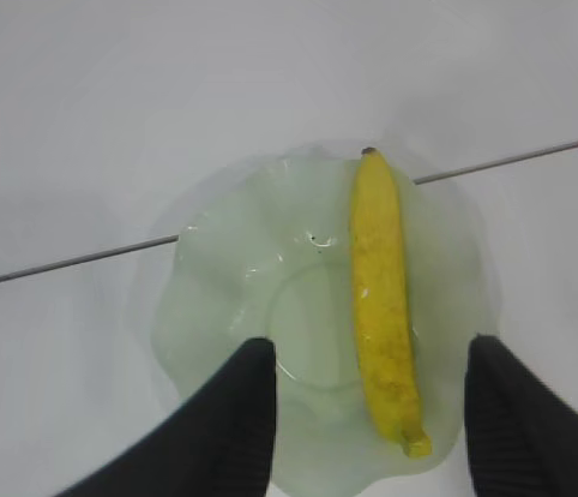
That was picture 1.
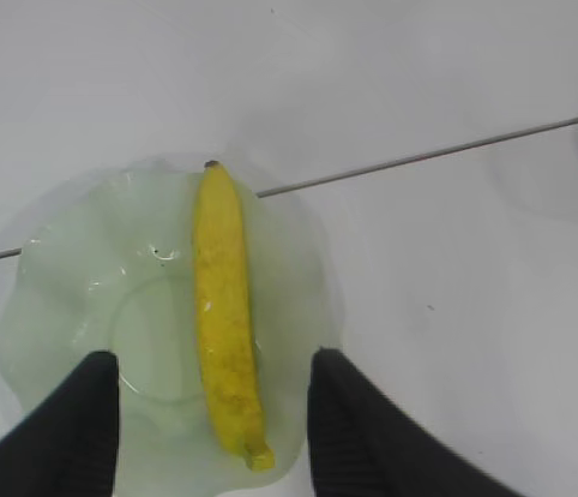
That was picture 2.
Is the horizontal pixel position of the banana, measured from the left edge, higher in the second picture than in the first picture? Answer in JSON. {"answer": "no"}
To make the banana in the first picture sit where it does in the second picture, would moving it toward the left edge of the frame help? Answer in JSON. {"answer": "yes"}
